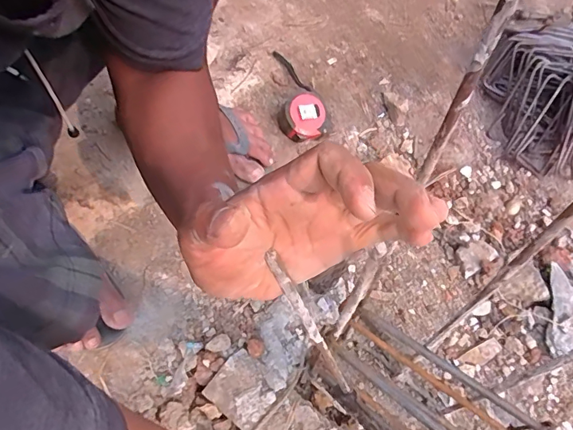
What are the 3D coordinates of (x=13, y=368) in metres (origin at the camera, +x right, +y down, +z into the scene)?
(-0.110, 0.062, 0.190)

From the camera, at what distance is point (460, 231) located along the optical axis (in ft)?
2.237

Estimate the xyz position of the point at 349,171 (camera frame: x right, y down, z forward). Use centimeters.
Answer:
(3.1, -2.1, 21.7)

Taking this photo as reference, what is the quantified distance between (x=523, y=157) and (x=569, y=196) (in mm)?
96

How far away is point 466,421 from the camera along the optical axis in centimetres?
60.8

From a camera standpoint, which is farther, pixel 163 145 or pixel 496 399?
pixel 496 399

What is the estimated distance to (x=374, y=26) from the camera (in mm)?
827

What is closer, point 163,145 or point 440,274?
point 163,145

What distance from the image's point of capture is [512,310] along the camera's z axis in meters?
0.622

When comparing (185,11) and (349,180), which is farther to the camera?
(185,11)

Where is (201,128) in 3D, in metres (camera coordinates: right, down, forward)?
(-0.072, -0.074, 0.391)

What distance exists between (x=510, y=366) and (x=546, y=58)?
473 millimetres

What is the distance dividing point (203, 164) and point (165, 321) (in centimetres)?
33.0

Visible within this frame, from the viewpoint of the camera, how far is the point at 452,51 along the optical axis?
2.612 ft

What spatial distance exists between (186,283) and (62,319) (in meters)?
0.369

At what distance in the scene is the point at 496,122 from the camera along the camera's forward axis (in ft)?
2.435

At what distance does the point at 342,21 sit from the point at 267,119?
0.266 metres

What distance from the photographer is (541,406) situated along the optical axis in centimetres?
59.2

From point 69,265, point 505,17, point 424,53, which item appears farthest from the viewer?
point 424,53

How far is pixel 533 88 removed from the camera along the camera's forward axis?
0.695 m

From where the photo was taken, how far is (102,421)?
8.22 inches

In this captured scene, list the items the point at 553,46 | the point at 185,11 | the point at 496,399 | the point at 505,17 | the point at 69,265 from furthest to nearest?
the point at 553,46 → the point at 496,399 → the point at 185,11 → the point at 69,265 → the point at 505,17

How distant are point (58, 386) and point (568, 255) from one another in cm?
67.0
